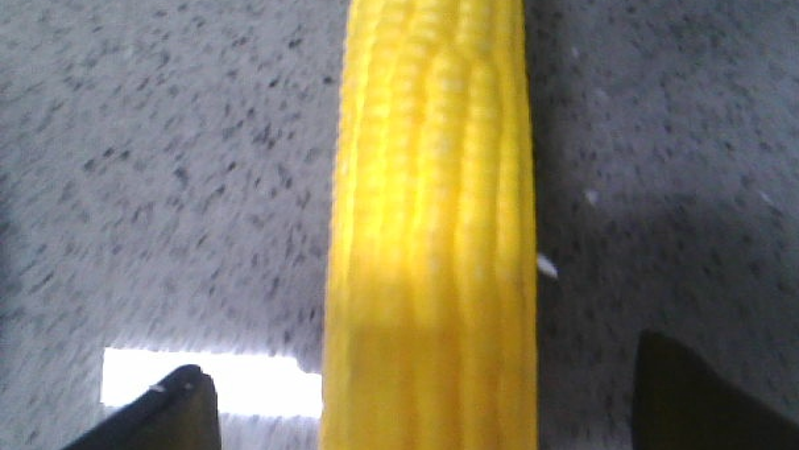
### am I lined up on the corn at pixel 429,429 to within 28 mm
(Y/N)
Y

